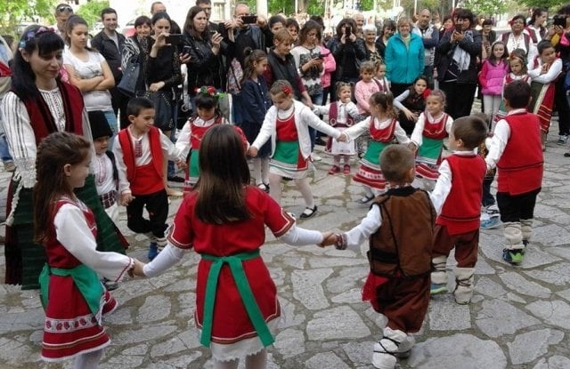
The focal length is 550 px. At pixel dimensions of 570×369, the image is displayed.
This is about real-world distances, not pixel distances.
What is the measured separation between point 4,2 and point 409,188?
1943 centimetres

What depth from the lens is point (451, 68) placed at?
8.32 meters

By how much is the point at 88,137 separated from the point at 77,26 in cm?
210

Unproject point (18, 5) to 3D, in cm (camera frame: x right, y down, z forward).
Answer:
(-914, -613, 1875)

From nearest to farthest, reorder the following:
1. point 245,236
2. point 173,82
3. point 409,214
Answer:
point 245,236, point 409,214, point 173,82

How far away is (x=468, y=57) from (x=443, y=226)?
5320 millimetres

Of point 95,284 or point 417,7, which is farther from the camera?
point 417,7

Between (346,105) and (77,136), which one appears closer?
(77,136)

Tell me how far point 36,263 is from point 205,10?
14.4ft

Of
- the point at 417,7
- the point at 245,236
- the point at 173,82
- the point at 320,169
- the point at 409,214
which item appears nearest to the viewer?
the point at 245,236

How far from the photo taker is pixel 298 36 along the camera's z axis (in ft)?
25.5

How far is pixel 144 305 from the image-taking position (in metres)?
3.89

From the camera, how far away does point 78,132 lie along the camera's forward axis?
11.0 ft

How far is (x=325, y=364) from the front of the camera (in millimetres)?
3133

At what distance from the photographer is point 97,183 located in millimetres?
3986

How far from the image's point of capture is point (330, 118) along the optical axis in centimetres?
721

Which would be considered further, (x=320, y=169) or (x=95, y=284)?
(x=320, y=169)

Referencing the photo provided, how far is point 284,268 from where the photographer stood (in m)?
4.43

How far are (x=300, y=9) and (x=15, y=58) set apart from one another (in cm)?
3795

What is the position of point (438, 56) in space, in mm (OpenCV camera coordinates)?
(2379, -1986, 8477)

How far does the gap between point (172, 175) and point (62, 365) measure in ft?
12.7

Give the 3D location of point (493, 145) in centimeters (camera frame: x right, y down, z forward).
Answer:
(157, -29, 411)

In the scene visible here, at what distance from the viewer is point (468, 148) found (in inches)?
139
